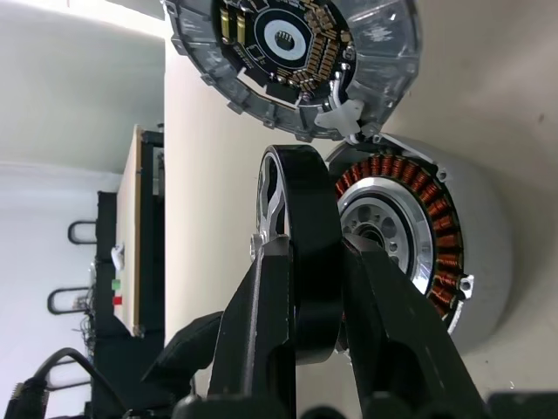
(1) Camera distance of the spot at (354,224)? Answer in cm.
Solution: 14.8 centimeters
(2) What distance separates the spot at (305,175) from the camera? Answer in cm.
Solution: 10.3 centimeters
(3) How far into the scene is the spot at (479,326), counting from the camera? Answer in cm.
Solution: 10.5 centimeters
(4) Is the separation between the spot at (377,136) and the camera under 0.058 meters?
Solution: No
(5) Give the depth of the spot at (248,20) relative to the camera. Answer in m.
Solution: 0.118 meters
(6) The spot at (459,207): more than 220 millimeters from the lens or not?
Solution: No
